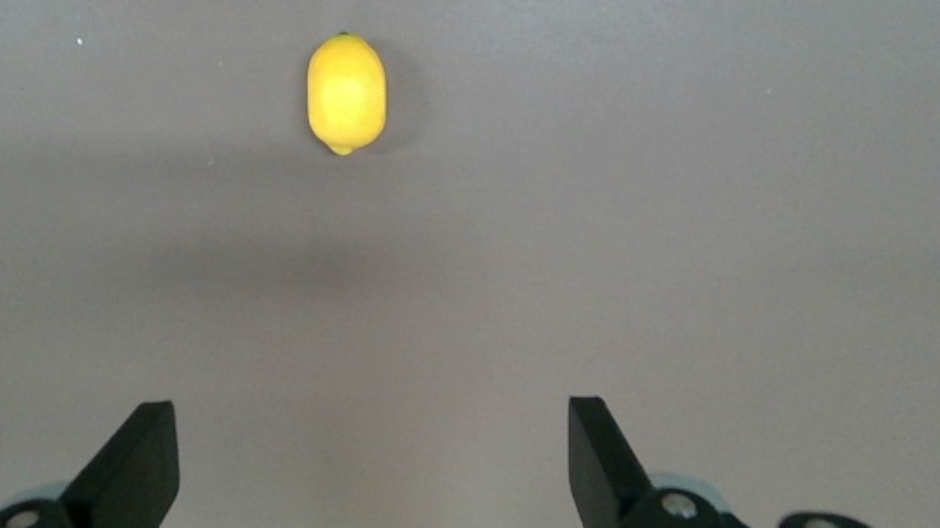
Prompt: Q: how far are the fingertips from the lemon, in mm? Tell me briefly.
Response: 345 millimetres, roughly.

